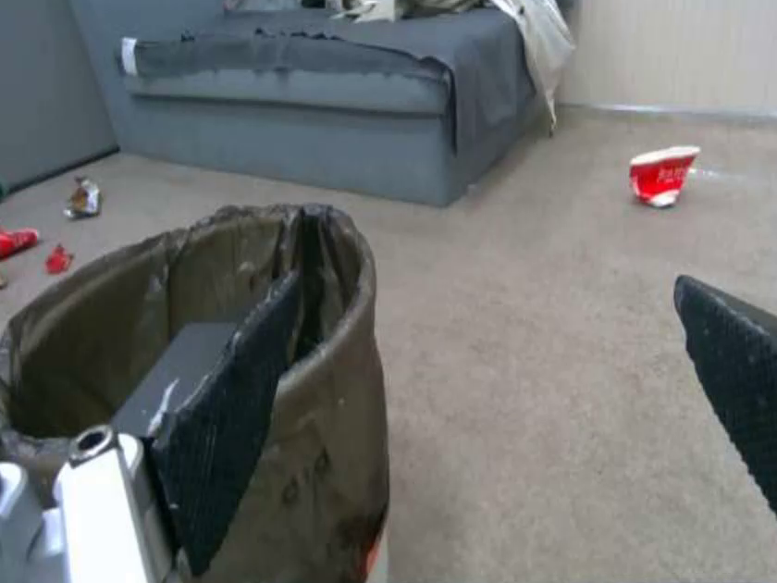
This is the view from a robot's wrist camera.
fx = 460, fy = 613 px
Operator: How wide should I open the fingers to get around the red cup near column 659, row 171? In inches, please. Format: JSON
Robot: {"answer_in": 4.6}
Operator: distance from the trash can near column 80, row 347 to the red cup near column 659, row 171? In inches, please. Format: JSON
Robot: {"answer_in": 38.1}
